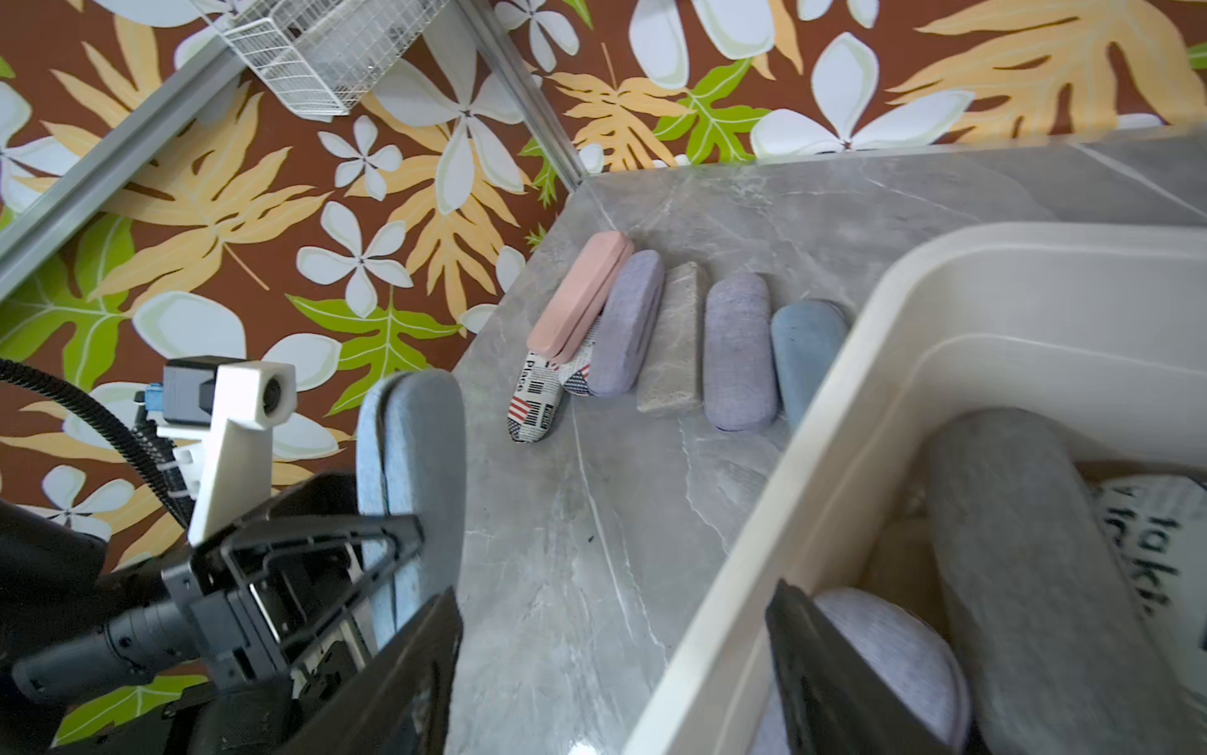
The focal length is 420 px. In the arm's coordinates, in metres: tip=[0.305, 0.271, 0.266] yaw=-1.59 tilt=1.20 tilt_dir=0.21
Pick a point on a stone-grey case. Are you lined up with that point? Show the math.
Stone-grey case: at (673, 340)
Going straight down, the gripper lands at: (722, 666)
Offset right in the image ≈ -0.041 m
Offset up in the image ≈ 0.272 m
Image right, in the arm's axes = (cos(yaw), sin(yaw)) = (cos(-1.59), sin(-1.59)) = (-0.019, -1.000)
Image up, in the arm's axes = (-sin(yaw), cos(yaw)) = (1.000, -0.019)
Move = offset right × image right + offset up × image up = -0.041 × (-0.019, -1.000) + 0.272 × (1.000, -0.019) = (0.273, 0.036) m
Goal = tip + move = (0.305, 0.271) + (0.273, 0.036) = (0.578, 0.307) m
Length of the move = √(0.273² + 0.036²) = 0.275 m
Lined up (within 0.02 m)? 0.275 ≥ 0.02, so no
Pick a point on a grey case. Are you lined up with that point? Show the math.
Grey case: at (1019, 562)
Going straight down, the gripper lands at: (722, 666)
Offset right in the image ≈ 0.112 m
Offset up in the image ≈ 0.035 m
Image right, in the arm's axes = (cos(yaw), sin(yaw)) = (cos(-1.59), sin(-1.59)) = (-0.019, -1.000)
Image up, in the arm's axes = (-sin(yaw), cos(yaw)) = (1.000, -0.019)
Move = offset right × image right + offset up × image up = 0.112 × (-0.019, -1.000) + 0.035 × (1.000, -0.019) = (0.033, -0.113) m
Goal = tip + move = (0.305, 0.271) + (0.033, -0.113) = (0.338, 0.158) m
Length of the move = √(0.033² + (-0.113)²) = 0.118 m
Lined up (within 0.02 m)? 0.118 ≥ 0.02, so no
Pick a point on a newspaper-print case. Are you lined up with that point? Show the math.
Newspaper-print case: at (541, 399)
Going straight down, the gripper lands at: (722, 666)
Offset right in the image ≈ -0.209 m
Offset up in the image ≈ 0.268 m
Image right, in the arm's axes = (cos(yaw), sin(yaw)) = (cos(-1.59), sin(-1.59)) = (-0.019, -1.000)
Image up, in the arm's axes = (-sin(yaw), cos(yaw)) = (1.000, -0.019)
Move = offset right × image right + offset up × image up = -0.209 × (-0.019, -1.000) + 0.268 × (1.000, -0.019) = (0.272, 0.204) m
Goal = tip + move = (0.305, 0.271) + (0.272, 0.204) = (0.577, 0.475) m
Length of the move = √(0.272² + 0.204²) = 0.340 m
Lined up (within 0.02 m)? 0.340 ≥ 0.02, so no
